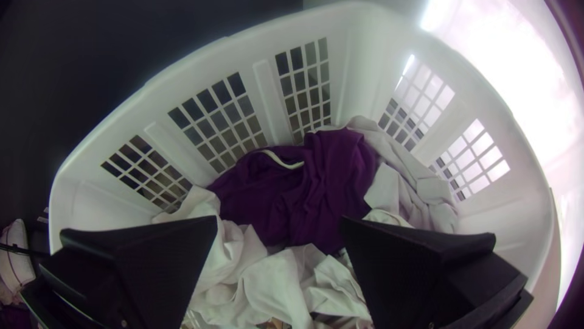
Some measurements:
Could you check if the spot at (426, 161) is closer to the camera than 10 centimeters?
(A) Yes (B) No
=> (B) No
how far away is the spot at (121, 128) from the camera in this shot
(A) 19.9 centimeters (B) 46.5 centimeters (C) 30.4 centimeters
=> (A) 19.9 centimeters
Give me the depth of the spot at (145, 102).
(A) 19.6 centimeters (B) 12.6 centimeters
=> (A) 19.6 centimeters
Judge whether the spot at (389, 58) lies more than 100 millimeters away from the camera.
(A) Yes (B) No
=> (A) Yes
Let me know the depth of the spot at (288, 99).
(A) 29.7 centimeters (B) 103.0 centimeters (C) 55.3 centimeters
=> (A) 29.7 centimeters
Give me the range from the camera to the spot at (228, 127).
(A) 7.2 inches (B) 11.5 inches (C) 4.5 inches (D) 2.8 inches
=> (B) 11.5 inches
